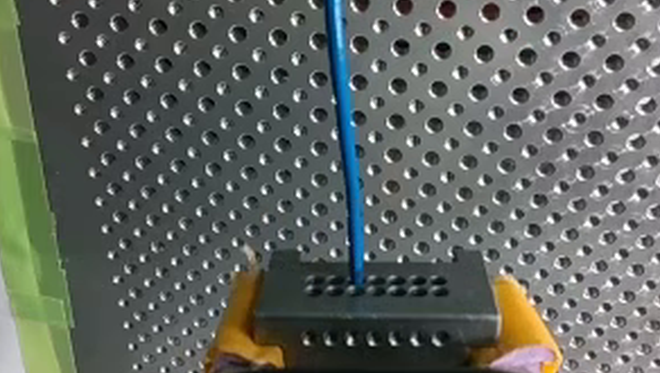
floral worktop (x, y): not found
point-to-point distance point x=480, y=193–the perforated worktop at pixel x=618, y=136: 0.08 m
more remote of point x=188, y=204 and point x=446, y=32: point x=188, y=204
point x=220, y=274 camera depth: 0.43 m
